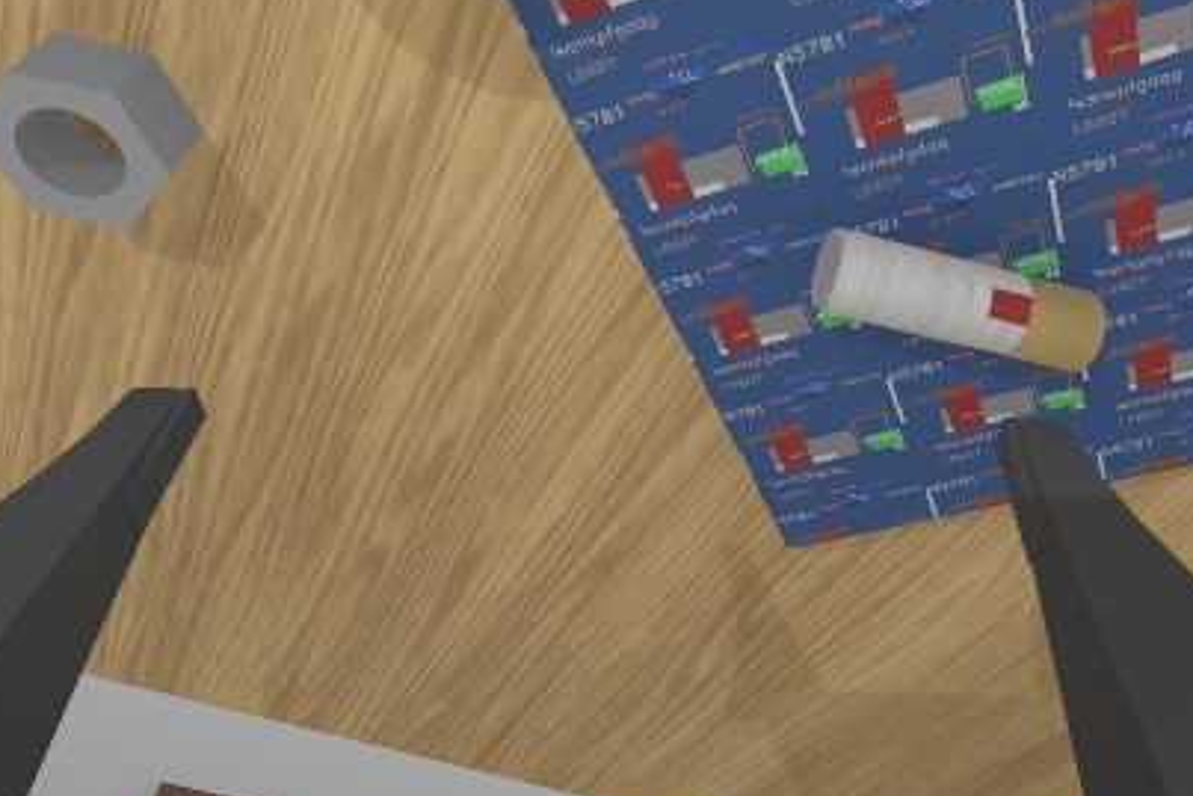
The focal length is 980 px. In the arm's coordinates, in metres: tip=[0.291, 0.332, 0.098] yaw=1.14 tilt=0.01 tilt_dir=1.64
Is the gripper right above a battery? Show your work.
Battery: at (957, 300)
Going straight down, the gripper lands at: (648, 4)
Gap right in the picture ≈ 0.075 m
Gap up in the picture ≈ -0.063 m
Picture right, in the arm's axes = (cos(yaw), sin(yaw)) = (cos(1.14), sin(1.14)) = (0.418, 0.909)
Picture up, in the arm's axes = (-sin(yaw), cos(yaw)) = (-0.909, 0.418)
Move = gap right · picture right + gap up · picture up = 0.075 · (0.418, 0.909) + (-0.063) · (-0.909, 0.418) = (0.089, 0.042) m
New position = tip + move = (0.291, 0.332) + (0.089, 0.042) = (0.380, 0.374) m
Length of the move = √(0.089² + 0.042²) = 0.098 m
Lined up (within 0.02 m)? 0.098 ≥ 0.02, so no
